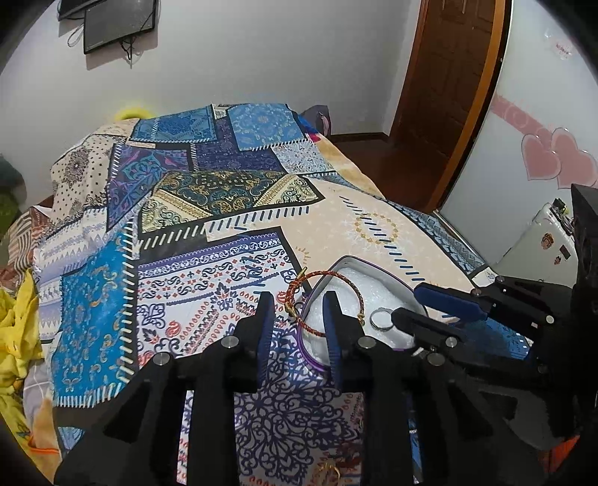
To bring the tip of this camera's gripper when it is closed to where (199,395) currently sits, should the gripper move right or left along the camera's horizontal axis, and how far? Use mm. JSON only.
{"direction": "left", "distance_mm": 30}

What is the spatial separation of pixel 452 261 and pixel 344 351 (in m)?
0.224

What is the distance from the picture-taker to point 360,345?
0.076 meters

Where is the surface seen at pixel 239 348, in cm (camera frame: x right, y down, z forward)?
(-2.2, 4.0, 7.6)

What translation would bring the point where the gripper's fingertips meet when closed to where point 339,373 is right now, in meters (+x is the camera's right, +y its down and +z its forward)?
(0.014, 0.011, -0.061)

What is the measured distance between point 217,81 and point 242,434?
1.438 m

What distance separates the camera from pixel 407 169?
5.700 feet

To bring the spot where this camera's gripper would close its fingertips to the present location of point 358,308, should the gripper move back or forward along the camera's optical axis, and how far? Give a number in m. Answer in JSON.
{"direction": "forward", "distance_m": 0.044}

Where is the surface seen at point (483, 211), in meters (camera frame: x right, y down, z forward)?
(0.920, -0.149, 0.872)

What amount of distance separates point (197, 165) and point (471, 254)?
21.59 inches

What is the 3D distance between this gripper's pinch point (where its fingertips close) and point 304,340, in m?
0.038

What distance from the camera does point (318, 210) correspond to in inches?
11.48

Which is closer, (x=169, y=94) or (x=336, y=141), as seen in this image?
(x=169, y=94)

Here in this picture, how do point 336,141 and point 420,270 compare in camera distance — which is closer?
point 420,270

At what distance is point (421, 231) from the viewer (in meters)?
0.265

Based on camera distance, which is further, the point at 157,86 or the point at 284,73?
the point at 284,73

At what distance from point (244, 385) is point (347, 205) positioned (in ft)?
0.861

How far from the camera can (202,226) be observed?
0.245 meters

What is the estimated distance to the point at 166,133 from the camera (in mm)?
524

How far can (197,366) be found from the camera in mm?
71

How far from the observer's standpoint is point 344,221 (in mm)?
272

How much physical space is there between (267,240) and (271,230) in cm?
1.5

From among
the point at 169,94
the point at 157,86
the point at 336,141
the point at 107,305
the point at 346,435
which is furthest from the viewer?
the point at 336,141

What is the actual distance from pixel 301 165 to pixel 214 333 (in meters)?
0.462

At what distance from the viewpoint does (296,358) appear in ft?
0.552

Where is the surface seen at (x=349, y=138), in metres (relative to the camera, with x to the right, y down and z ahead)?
(0.440, -0.895, 1.849)

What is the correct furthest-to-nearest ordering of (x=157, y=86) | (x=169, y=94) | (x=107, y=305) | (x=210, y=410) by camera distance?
(x=169, y=94) → (x=157, y=86) → (x=107, y=305) → (x=210, y=410)
